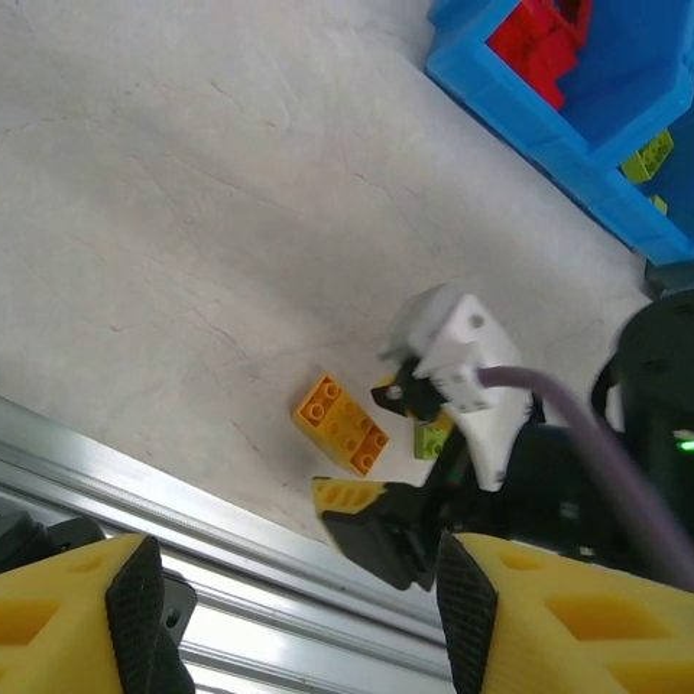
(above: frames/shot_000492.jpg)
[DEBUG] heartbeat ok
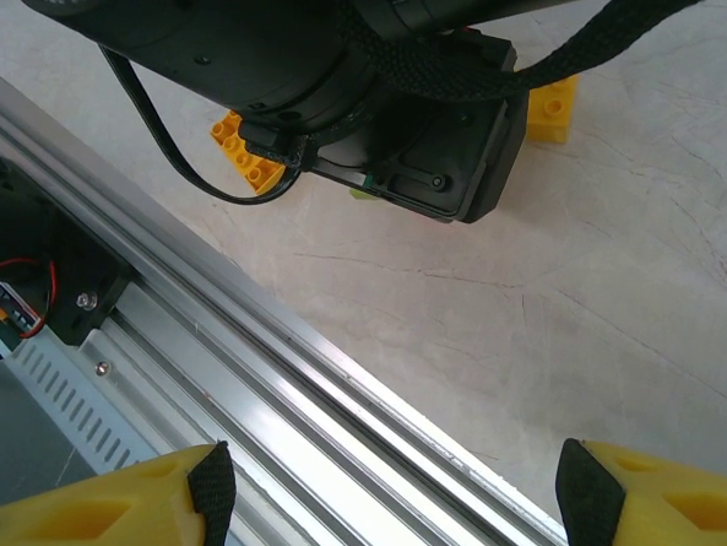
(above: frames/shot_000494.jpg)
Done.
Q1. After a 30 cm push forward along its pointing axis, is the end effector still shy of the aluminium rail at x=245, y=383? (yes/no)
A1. No.

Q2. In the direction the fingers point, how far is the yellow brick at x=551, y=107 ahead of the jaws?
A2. 19.7 cm.

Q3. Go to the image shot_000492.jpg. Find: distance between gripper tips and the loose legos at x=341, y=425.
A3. 25.2 cm.

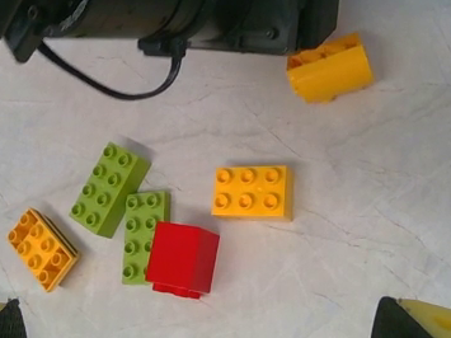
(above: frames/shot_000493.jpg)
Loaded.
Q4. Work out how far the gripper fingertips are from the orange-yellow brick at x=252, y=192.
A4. 22.2 cm.

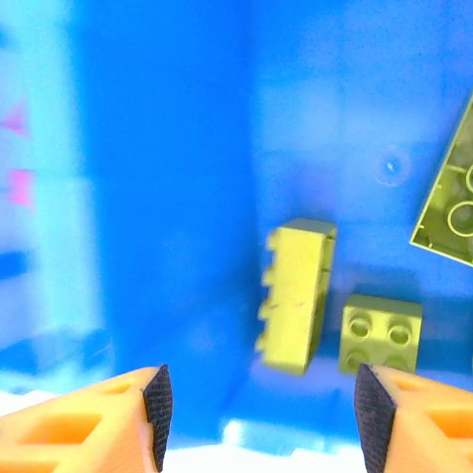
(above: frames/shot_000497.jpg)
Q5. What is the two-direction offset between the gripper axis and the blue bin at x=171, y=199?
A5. Left 2.9 cm, then up 2.9 cm.

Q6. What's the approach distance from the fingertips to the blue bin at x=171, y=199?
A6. 5.1 cm.

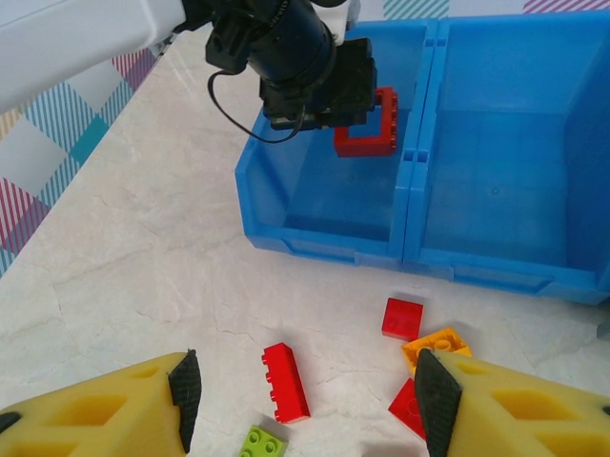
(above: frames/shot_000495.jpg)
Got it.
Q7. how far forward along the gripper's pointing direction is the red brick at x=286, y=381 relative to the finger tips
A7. 16.1 cm.

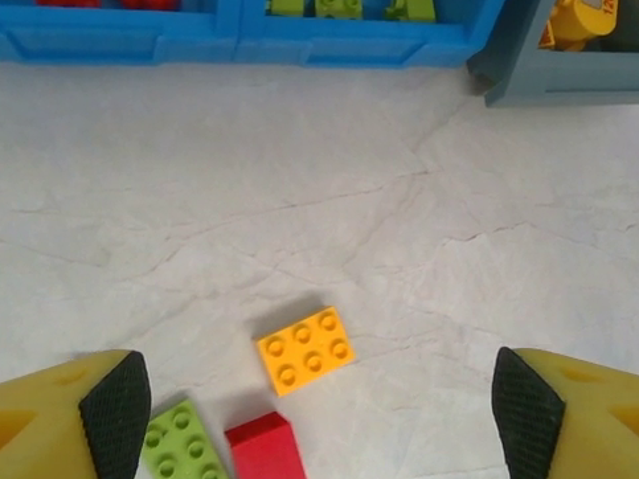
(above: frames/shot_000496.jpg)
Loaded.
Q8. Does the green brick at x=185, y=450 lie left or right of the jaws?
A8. Left.

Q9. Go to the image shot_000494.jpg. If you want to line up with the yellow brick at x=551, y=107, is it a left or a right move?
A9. Right.

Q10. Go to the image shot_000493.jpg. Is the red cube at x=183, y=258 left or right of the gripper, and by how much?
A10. Left 0.6 cm.

